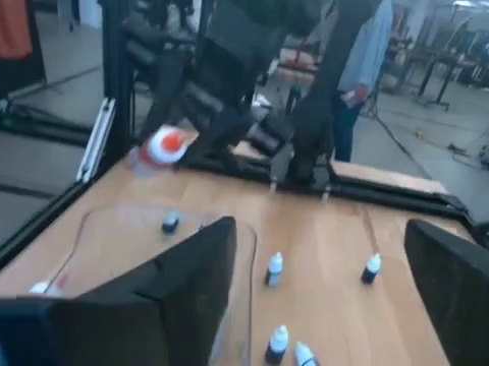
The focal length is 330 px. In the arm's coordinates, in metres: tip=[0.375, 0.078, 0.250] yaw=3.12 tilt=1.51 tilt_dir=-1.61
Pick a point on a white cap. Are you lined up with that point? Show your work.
White cap: at (278, 341)
Spot straight below the gripper: below the picture
Error right in the picture ~ 0.019 m
Error up in the picture ~ 0.142 m
Picture right, in the arm's axes = (cos(yaw), sin(yaw)) = (cos(3.12), sin(3.12)) = (-1.000, 0.022)
Picture up, in the arm's axes = (-sin(yaw), cos(yaw)) = (-0.022, -1.000)
Move = error right * picture right + error up * picture up = 0.019 * (-1.000, 0.022) + 0.142 * (-0.022, -1.000) = (-0.022, -0.142) m
New position = tip + move = (0.375, 0.078) + (-0.022, -0.142) = (0.353, -0.064) m
Distance to move = sqrt((-0.022)**2 + (-0.142)**2) = 0.144 m
Lined up (within 0.02 m)? 0.144 >= 0.02, so no
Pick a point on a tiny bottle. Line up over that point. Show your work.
Tiny bottle: at (373, 265)
Spot straight below the gripper: below the picture
Error right in the picture ~ 0.149 m
Error up in the picture ~ 0.290 m
Picture right, in the arm's axes = (cos(yaw), sin(yaw)) = (cos(3.12), sin(3.12)) = (-1.000, 0.022)
Picture up, in the arm's axes = (-sin(yaw), cos(yaw)) = (-0.022, -1.000)
Move = error right * picture right + error up * picture up = 0.149 * (-1.000, 0.022) + 0.290 * (-0.022, -1.000) = (-0.155, -0.287) m
New position = tip + move = (0.375, 0.078) + (-0.155, -0.287) = (0.220, -0.209) m
Distance to move = sqrt((-0.155)**2 + (-0.287)**2) = 0.326 m
Lined up already (within 0.02 m)? 0.326 >= 0.02, so no
